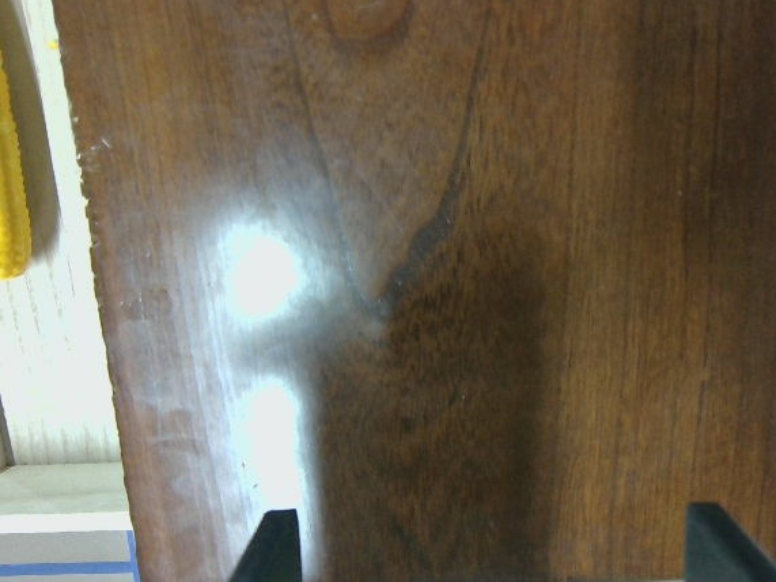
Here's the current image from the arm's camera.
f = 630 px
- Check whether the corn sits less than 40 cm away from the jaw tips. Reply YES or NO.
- YES
